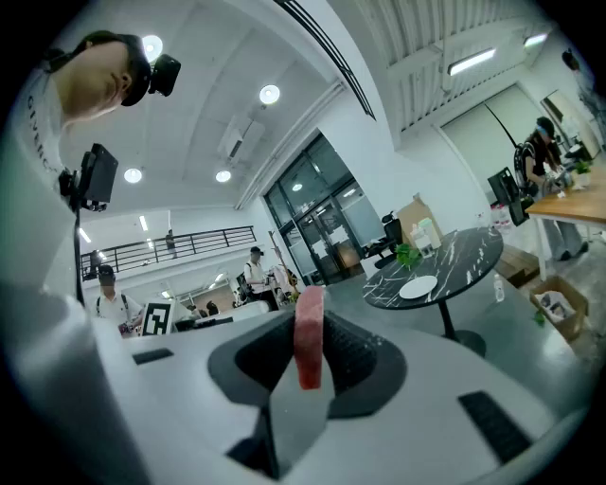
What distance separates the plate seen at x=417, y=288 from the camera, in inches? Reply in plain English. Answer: The estimated depth of the plate seen at x=417, y=288 from the camera is 18.4 in.
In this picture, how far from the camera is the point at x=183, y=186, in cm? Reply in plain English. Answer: The z-distance from the camera to the point at x=183, y=186 is 441.2 cm.
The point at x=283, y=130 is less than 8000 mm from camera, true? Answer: yes
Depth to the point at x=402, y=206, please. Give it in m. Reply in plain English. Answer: The point at x=402, y=206 is at a depth of 2.871 m.
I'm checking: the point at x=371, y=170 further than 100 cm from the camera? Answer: yes
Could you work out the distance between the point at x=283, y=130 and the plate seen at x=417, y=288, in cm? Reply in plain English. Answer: The vector from the point at x=283, y=130 to the plate seen at x=417, y=288 has a length of 546.7 cm.
